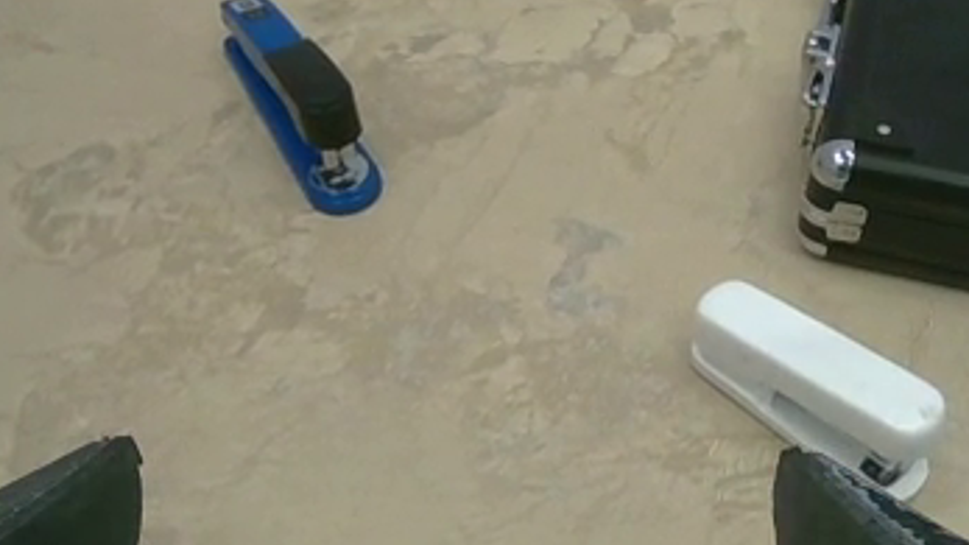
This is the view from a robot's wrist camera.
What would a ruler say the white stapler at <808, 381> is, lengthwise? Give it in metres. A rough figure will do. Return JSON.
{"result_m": 0.10}
